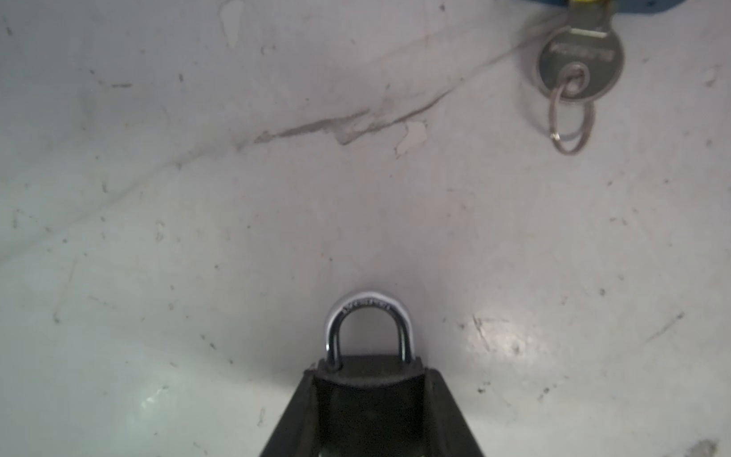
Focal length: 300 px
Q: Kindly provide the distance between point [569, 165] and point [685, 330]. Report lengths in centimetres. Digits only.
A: 6.2
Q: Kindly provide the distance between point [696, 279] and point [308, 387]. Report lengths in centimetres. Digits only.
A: 11.6
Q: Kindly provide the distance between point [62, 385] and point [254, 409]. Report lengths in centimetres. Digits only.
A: 7.1
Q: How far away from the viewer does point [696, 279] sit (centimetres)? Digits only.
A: 8.5
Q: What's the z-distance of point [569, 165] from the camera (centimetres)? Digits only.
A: 8.1
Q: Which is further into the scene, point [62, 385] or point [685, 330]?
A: point [62, 385]
